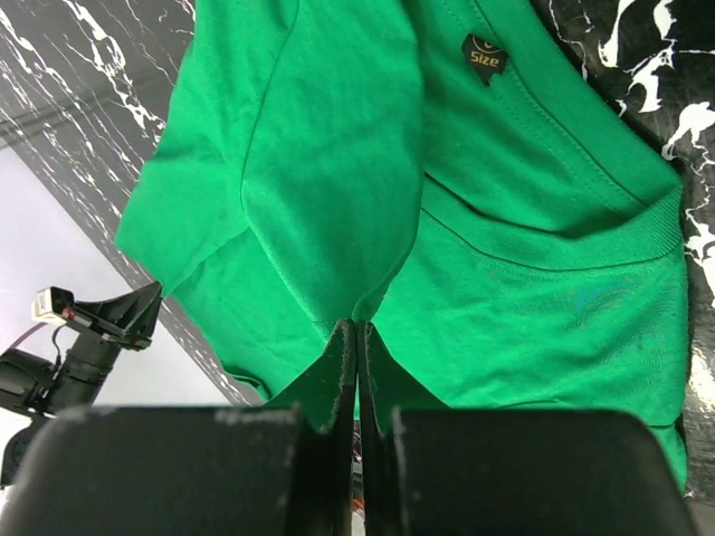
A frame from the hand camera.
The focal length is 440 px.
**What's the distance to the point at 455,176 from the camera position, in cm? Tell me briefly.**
In this image, the depth of the point at 455,176 is roughly 20.3 cm.

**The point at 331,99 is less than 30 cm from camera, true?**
Yes.

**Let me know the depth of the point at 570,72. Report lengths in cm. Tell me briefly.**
The distance between the lens and the point at 570,72 is 14.9 cm.

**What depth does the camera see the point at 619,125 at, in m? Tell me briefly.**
The z-distance from the camera to the point at 619,125 is 0.149 m.

